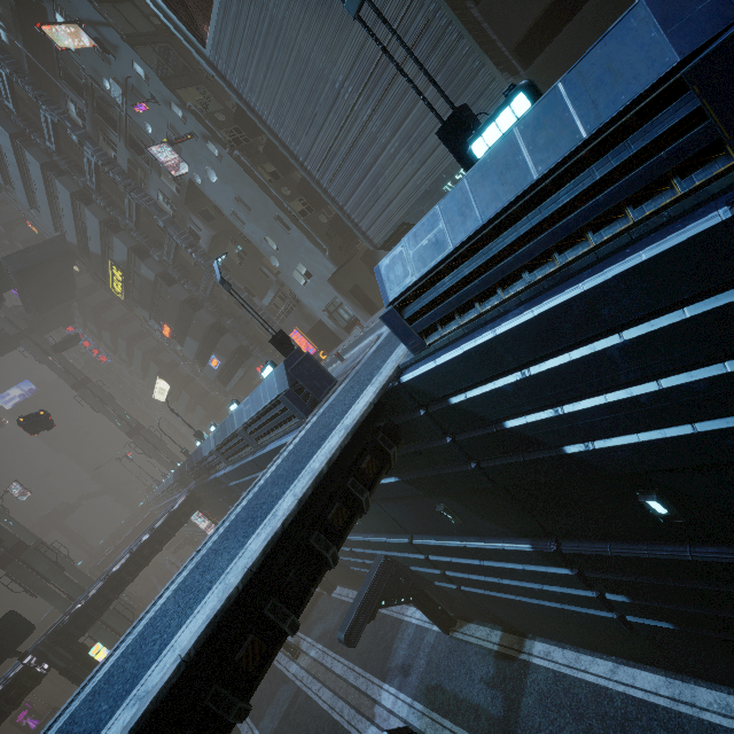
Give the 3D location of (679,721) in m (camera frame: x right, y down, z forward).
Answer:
(8.32, 9.45, 9.77)

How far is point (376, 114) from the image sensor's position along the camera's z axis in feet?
51.2

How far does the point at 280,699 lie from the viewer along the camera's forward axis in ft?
72.0

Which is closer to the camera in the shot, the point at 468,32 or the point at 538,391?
the point at 538,391

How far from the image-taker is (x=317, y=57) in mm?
15414

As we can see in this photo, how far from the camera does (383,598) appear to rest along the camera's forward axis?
15797mm

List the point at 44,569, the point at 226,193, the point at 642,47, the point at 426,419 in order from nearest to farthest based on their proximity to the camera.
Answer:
the point at 642,47, the point at 426,419, the point at 226,193, the point at 44,569

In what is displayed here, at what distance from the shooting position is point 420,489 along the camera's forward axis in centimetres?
1091

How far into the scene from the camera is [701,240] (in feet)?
13.3

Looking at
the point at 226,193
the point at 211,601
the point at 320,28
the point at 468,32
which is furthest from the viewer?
the point at 226,193

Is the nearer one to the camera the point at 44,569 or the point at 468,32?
the point at 468,32

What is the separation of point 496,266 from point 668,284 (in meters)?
2.25

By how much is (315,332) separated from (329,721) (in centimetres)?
2376

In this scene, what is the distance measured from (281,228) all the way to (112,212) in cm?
1655

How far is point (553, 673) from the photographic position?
1270 centimetres

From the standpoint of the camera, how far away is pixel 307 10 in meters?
14.5

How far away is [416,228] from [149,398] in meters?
84.0

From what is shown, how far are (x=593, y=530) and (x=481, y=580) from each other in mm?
5948

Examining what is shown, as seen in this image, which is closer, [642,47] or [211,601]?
[642,47]

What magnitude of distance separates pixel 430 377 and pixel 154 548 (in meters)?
32.6

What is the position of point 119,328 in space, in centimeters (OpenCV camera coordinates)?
(-3691, -574, 5481)

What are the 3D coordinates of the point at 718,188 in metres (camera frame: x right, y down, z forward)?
(3.85, -1.96, 4.02)

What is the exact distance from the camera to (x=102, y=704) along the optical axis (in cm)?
578
